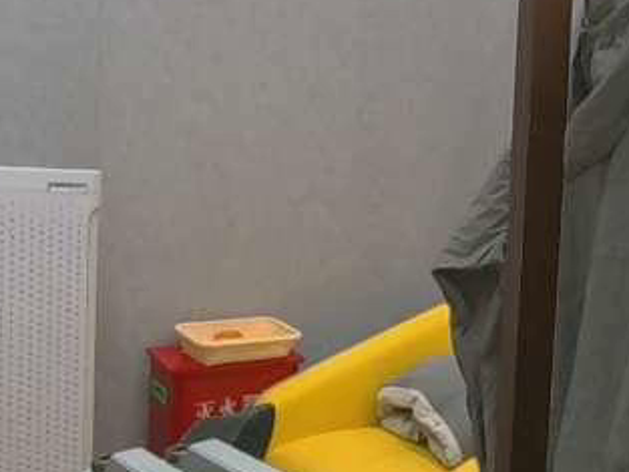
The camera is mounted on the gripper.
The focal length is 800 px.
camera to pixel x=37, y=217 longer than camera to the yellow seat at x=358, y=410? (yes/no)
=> No
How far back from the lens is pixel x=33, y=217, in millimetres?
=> 1593 millimetres
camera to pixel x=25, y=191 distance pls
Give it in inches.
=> 62.1 inches
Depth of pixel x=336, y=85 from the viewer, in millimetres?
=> 2324 millimetres
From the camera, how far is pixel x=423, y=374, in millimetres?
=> 2022 millimetres
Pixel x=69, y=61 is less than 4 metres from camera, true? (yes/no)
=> Yes
